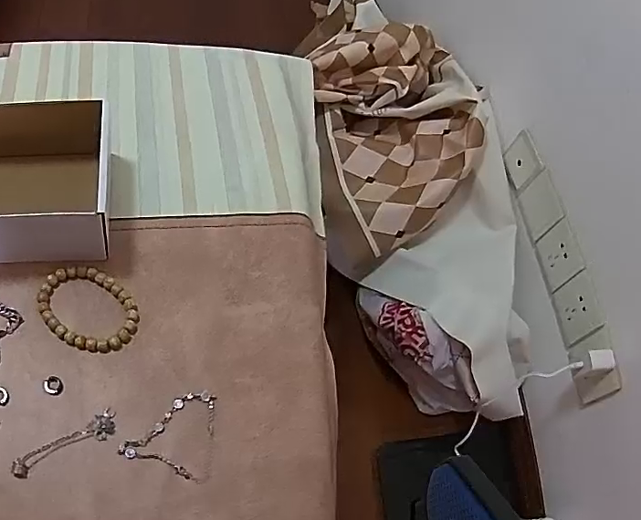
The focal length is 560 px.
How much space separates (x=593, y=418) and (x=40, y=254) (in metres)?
0.760

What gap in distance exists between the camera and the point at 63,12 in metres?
1.232

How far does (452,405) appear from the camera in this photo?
91.8cm

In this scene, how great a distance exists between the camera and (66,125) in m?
0.450

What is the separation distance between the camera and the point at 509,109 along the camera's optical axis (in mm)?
944

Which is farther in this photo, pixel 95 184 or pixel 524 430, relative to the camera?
pixel 524 430

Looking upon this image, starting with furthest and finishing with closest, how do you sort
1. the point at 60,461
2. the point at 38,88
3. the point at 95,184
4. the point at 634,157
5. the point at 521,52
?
the point at 521,52
the point at 634,157
the point at 38,88
the point at 95,184
the point at 60,461

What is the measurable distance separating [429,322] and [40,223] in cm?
57.2

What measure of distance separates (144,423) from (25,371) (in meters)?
0.101

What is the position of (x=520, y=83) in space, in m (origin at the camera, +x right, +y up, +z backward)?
(0.358, 0.304, -0.908)

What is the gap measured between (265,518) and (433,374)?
503 millimetres

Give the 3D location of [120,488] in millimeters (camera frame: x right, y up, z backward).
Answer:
(-137, -163, -358)

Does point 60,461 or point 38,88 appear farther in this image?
point 38,88

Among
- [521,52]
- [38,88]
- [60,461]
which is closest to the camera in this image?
[60,461]

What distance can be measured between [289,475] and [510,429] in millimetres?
646

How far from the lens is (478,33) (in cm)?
100.5

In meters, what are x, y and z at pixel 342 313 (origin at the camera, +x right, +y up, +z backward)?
(0.040, -0.092, -0.984)

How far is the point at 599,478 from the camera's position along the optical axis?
721 millimetres

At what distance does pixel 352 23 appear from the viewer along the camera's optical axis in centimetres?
108.6

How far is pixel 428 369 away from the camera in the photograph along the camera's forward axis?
82.7 centimetres

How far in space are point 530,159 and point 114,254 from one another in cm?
71.8

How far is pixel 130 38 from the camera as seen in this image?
4.037 feet
